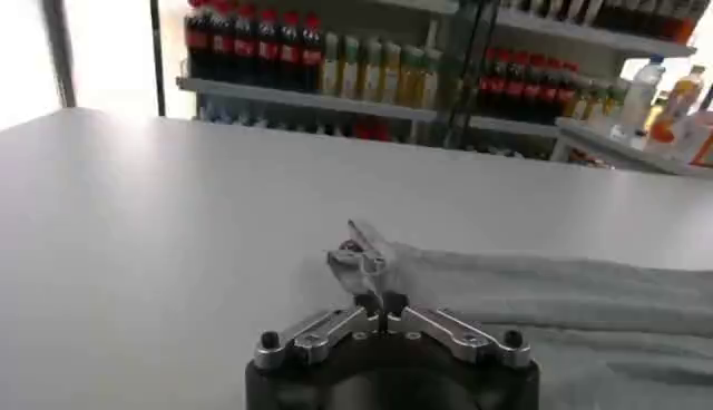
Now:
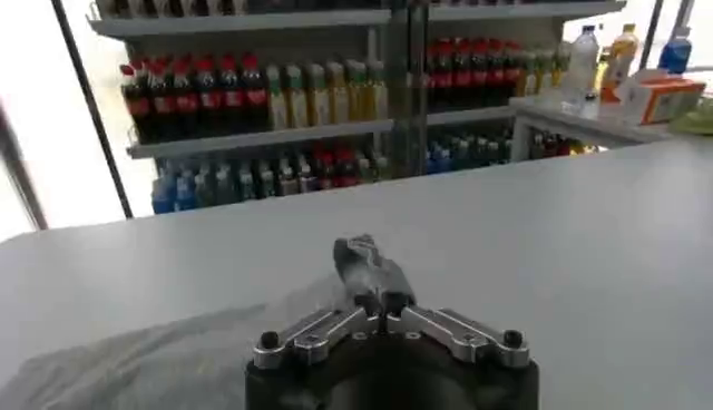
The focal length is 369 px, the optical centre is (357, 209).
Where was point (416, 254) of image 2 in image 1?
[457, 206]
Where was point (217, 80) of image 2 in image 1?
[277, 33]
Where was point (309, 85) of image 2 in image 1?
[364, 58]
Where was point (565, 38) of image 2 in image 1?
[623, 75]
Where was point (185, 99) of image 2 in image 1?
[242, 43]
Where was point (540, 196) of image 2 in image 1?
[583, 193]
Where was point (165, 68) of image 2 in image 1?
[231, 10]
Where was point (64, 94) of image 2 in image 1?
[125, 18]
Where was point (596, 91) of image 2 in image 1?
[646, 130]
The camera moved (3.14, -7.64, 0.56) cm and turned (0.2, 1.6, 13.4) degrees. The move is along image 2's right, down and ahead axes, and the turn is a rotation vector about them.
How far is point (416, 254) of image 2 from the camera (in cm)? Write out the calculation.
Match in image 1: (457, 206)
Lens distortion: small
Corrected for the turn = (457, 206) rotated by (-0.2, -1.6, -13.4) degrees = (443, 186)
Shift in y = 186 - 254 = -68 px
Pixels from centre = 186 - 209 = -23 px
Depth = (focal length * move down - pixels from centre * move ahead) / shift = (369 * (-7.64) - (-23) * 0.56) / (-68) = (-2819.16 - (-12.88)) / (-68) = -2806.28 / (-68) = 41.3 cm
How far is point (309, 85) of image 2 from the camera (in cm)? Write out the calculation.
Match in image 1: (364, 58)
Lens distortion: small
Corrected for the turn = (364, 58) rotated by (-0.2, -1.6, -13.4) degrees = (319, 63)
Shift in y = 63 - 85 = -22 px
Pixels from centre = 63 - 209 = -146 px
Depth = (focal length * move down - pixels from centre * move ahead) / shift = (369 * (-7.64) - (-146) * 0.56) / (-22) = (-2819.16 - (-81.76)) / (-22) = -2737.4 / (-22) = 124.4 cm
